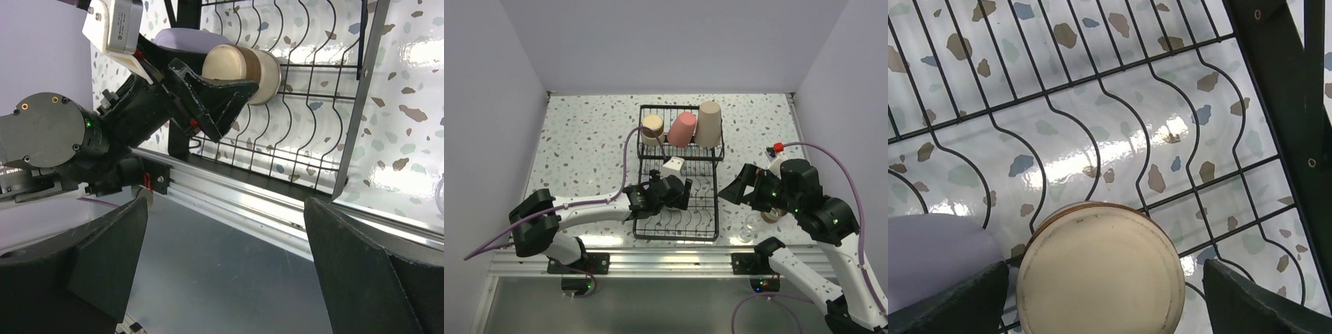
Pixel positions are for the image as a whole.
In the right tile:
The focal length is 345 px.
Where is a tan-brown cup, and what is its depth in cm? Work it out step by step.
Position in the image: (1101, 301)
Edge pixels: (1018, 274), (1183, 307)
Apparent span = sqrt((1183 - 1018)^2 + (307 - 274)^2) = 168 px
Actual span ≈ 6.3 cm
Distance from the camera = focal length * actual span / apparent span = 345 * 6.3 / 168 = 12.9 cm
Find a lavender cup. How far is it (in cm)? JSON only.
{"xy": [908, 261], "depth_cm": 11.2}
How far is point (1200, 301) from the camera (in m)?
0.246
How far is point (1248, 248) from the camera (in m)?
0.254
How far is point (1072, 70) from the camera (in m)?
0.240
